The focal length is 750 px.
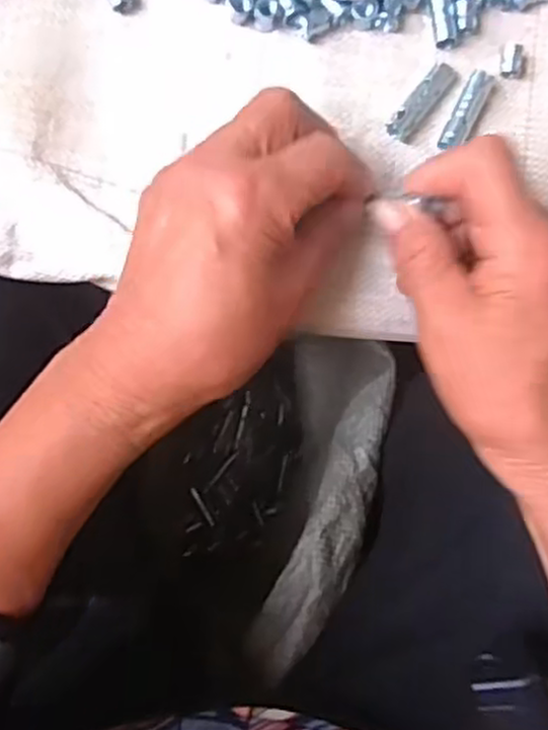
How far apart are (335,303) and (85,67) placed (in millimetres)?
151

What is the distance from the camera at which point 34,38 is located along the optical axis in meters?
0.331

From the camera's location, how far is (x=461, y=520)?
37.7 centimetres

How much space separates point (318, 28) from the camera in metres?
0.328

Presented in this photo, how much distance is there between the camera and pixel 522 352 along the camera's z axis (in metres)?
0.258

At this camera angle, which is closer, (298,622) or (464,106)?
(464,106)

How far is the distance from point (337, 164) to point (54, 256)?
13.3cm

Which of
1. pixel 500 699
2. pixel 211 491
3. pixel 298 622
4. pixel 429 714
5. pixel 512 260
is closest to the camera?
pixel 512 260

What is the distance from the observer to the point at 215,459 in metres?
0.660

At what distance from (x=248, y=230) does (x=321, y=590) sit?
0.285 m

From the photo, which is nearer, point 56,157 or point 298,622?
point 56,157

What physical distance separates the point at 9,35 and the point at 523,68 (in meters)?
0.228

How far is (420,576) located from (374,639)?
0.047m

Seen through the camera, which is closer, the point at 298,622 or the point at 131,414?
the point at 131,414

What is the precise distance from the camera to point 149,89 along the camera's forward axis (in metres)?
0.334

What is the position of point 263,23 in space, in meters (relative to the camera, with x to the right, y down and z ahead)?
(-0.004, -0.151, 0.330)

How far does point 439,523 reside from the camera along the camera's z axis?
1.271 ft

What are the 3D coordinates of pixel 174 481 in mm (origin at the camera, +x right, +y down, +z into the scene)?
(-84, 100, 655)

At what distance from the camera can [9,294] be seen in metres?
0.356

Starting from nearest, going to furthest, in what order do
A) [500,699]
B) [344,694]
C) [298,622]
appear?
[500,699] → [344,694] → [298,622]

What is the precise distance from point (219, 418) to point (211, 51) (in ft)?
1.233

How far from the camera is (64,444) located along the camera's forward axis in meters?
0.265

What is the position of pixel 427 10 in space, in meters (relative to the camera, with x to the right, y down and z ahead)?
(0.070, -0.161, 0.330)
